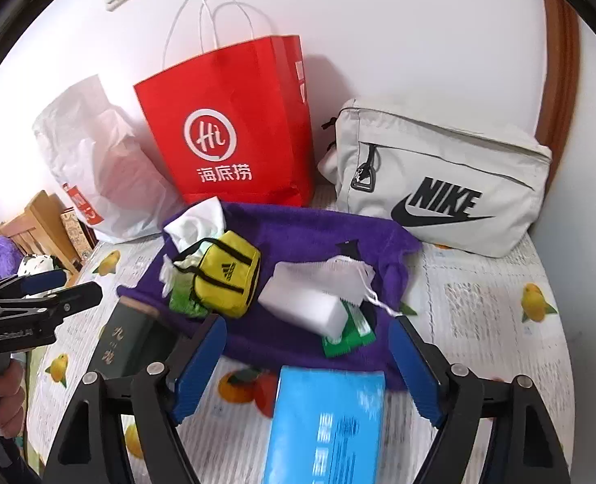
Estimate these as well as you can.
1. What distance is the blue box at 323,435 from the camera at? A rough figure will do.
About 144 millimeters.
2. Less than 500 millimeters from the camera: is that where the purple towel at 303,228 is?
Yes.
3. Give me the range from the camera to the dark green tin at 124,349. A rough figure will do.
About 208 millimeters.
